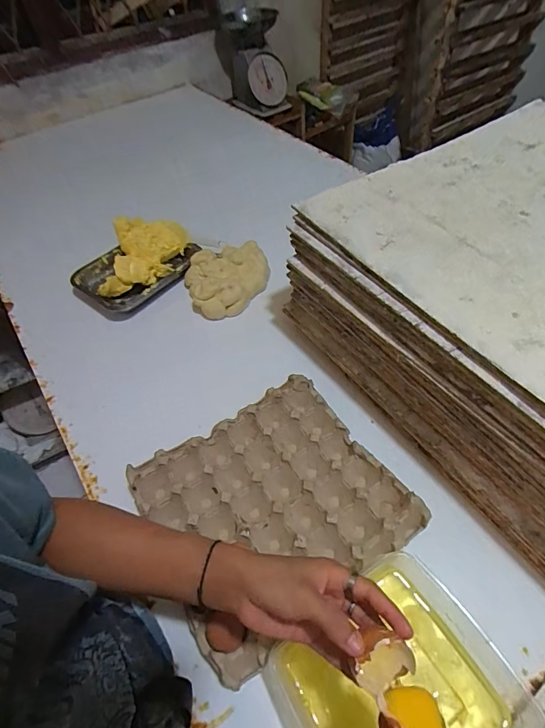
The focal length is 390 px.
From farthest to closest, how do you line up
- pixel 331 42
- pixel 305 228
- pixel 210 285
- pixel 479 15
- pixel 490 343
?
pixel 331 42 → pixel 479 15 → pixel 210 285 → pixel 305 228 → pixel 490 343

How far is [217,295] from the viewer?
0.780 metres

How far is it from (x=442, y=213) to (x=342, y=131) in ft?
6.139

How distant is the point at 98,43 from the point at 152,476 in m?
2.344

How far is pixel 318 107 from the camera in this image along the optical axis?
1968 mm

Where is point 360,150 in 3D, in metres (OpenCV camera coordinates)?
(0.504, -1.227, 2.223)

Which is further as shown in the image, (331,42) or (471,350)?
(331,42)

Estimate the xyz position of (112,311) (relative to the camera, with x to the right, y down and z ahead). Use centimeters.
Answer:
(-33.2, -11.0, 80.4)

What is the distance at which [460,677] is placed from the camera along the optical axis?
0.426m

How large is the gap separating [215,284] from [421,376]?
46.3 centimetres

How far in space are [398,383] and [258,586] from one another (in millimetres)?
353

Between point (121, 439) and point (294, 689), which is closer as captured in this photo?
point (294, 689)

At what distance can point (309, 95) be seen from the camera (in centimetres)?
201.0

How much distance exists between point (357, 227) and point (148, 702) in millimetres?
593

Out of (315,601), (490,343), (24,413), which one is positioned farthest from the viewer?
(24,413)

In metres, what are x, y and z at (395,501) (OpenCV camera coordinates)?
(0.169, 0.190, 0.532)

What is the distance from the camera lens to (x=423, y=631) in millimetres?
452

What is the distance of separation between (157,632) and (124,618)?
4.9 cm

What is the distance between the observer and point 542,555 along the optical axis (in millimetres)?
469

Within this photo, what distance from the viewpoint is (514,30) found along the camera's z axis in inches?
68.49

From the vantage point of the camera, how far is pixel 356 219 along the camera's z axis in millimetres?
570

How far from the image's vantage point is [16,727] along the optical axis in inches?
8.87

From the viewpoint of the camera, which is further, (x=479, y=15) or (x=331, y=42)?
(x=331, y=42)
